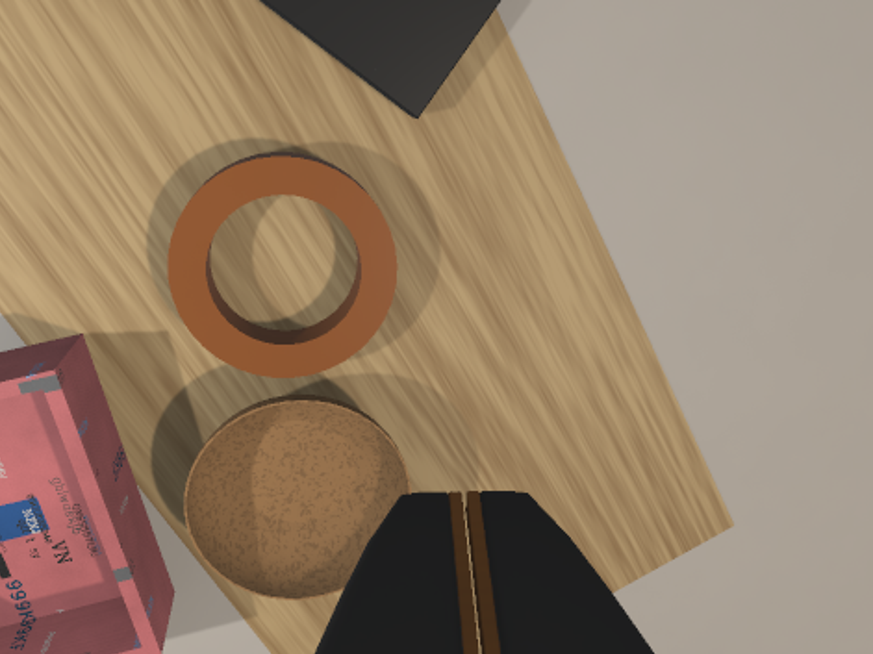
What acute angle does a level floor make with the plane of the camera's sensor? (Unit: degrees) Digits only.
21
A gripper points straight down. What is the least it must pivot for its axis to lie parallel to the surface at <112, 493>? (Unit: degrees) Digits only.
1
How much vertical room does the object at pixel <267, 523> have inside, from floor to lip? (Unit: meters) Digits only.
0.035
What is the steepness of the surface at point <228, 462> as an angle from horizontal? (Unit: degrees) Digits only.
34
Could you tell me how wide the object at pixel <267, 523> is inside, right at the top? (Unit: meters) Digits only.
0.115
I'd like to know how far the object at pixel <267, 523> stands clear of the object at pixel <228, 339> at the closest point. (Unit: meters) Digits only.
0.009
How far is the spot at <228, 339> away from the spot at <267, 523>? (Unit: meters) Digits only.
0.119
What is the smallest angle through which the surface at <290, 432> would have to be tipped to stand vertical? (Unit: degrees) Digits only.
89
